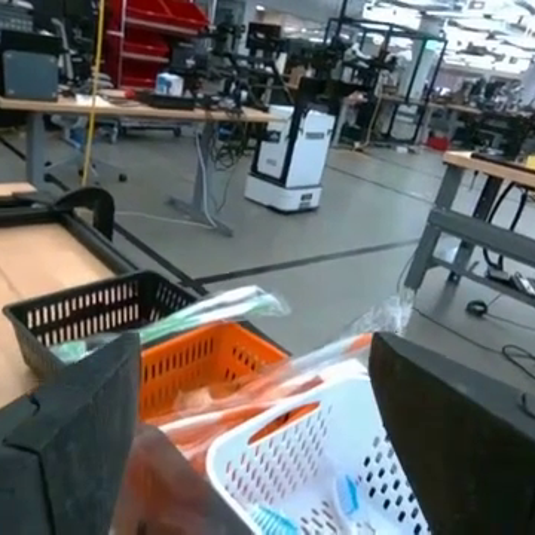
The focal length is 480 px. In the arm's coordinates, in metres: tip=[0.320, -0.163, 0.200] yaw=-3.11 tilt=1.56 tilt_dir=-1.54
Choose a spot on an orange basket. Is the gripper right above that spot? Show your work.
Orange basket: at (220, 351)
Where the gripper would land: below the image
Offset right in the image ≈ 0.021 m
Offset up in the image ≈ 0.256 m
Image right, in the arm's axes = (cos(yaw), sin(yaw)) = (cos(-3.11), sin(-3.11)) = (-1.000, -0.032)
Image up, in the arm's axes = (-sin(yaw), cos(yaw)) = (0.032, -1.000)
Move = offset right × image right + offset up × image up = 0.021 × (-1.000, -0.032) + 0.256 × (0.032, -1.000) = (-0.013, -0.257) m
Goal = tip + move = (0.320, -0.163) + (-0.013, -0.257) = (0.307, -0.420) m
Distance to move = √((-0.013)² + (-0.257)²) = 0.257 m
Lined up (within 0.02 m)? 0.257 ≥ 0.02, so no
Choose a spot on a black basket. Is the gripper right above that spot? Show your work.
Black basket: at (121, 303)
Where the gripper would land: below the image
Offset right in the image ≈ -0.073 m
Offset up in the image ≈ 0.316 m
Image right, in the arm's axes = (cos(yaw), sin(yaw)) = (cos(-3.11), sin(-3.11)) = (-1.000, -0.032)
Image up, in the arm's axes = (-sin(yaw), cos(yaw)) = (0.032, -1.000)
Move = offset right × image right + offset up × image up = -0.073 × (-1.000, -0.032) + 0.316 × (0.032, -1.000) = (0.083, -0.314) m
Goal = tip + move = (0.320, -0.163) + (0.083, -0.314) = (0.403, -0.477) m
Distance to move = √(0.083² + (-0.314)²) = 0.325 m
Lined up (within 0.02 m)? 0.325 ≥ 0.02, so no
